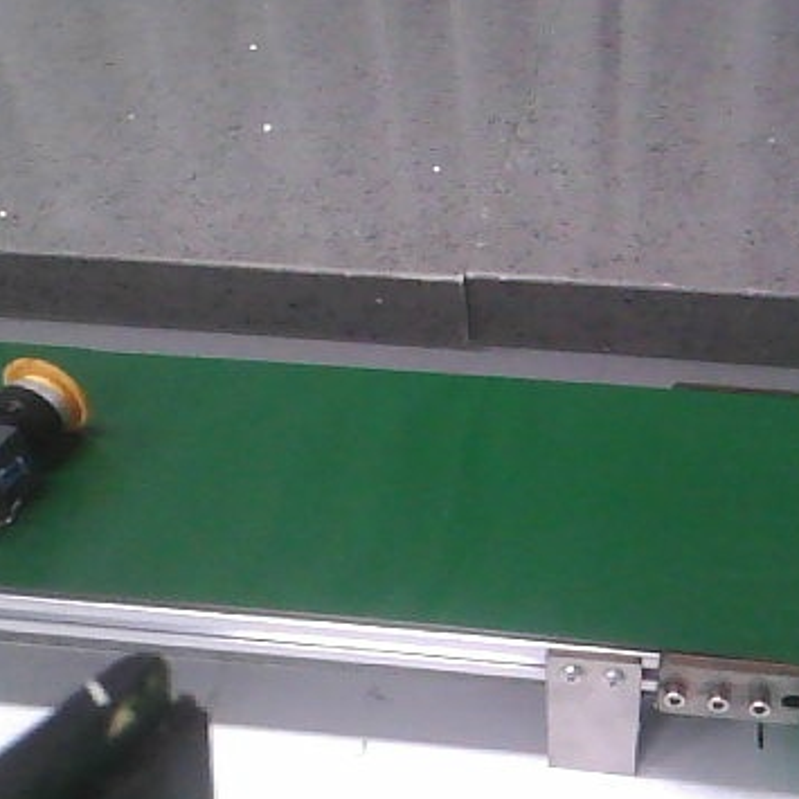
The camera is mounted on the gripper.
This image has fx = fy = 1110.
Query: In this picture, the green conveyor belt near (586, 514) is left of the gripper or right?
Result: Right
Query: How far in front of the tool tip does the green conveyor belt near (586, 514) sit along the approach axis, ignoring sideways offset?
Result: 29.5 centimetres
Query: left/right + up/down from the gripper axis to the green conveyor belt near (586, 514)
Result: 1.6 centimetres right, 11.5 centimetres down
